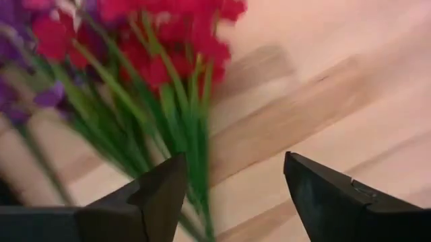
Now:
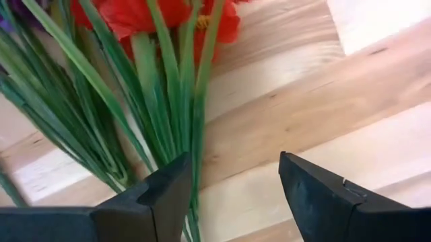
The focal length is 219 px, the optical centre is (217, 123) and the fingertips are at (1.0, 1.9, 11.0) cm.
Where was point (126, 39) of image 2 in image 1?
[156, 89]
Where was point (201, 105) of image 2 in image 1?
[204, 125]
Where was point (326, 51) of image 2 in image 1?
[287, 81]
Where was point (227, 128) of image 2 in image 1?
[225, 140]
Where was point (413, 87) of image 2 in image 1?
[348, 102]
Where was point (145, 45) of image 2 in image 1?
[167, 90]
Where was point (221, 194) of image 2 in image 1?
[225, 190]
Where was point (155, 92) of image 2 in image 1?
[175, 118]
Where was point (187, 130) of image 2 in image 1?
[198, 142]
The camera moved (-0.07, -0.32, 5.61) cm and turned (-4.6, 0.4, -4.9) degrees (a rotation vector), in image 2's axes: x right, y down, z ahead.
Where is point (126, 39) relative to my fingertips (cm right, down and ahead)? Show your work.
Match in image 1: (156, 89)
Lens distortion: small
Corrected for the turn = (156, 89) rotated by (4.6, -0.4, 4.9) degrees = (157, 65)
Disparity in x = 157 - 126 = 31 px
Pixels from centre = 157 - 217 = -60 px
Depth = (focal length * move right - pixels from centre * move ahead) / disparity = (219 * (-0.07) - (-60) * 5.61) / 31 = (-15.33 - (-336.6)) / 31 = 321.27 / 31 = 10.4 cm
Right of the camera = (x - centre x) * depth / focal length = (126 - 217) * 10.4 / 219 = -4.3 cm
Down from the camera = (y - centre y) * depth / focal length = (39 - 123) * 10.4 / 219 = -4.0 cm
From the fingertips = (right, down, depth) - fingertips = (-4.3, -4.0, 10.4) - (1.0, 1.9, 11.0) = (-5.3, -5.9, -0.6) cm
Between the fingers? no
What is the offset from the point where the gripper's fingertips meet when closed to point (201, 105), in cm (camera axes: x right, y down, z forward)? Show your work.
Match in image 1: (204, 125)
Lens distortion: small
Corrected for the turn = (204, 125) rotated by (4.6, -0.4, 4.9) degrees = (203, 106)
Disparity in x = 203 - 201 = 2 px, too small to triangulate
Estimated depth: about 11.9 cm
Right of the camera = (x - centre x) * depth / focal length = (201 - 217) * 11.9 / 219 = -0.9 cm
Down from the camera = (y - centre y) * depth / focal length = (105 - 123) * 11.9 / 219 = -1.0 cm
From the fingertips = (right, down, depth) - fingertips = (-0.9, -1.0, 11.9) - (1.0, 1.9, 11.0) = (-1.9, -2.9, 0.9) cm
Between the fingers? no
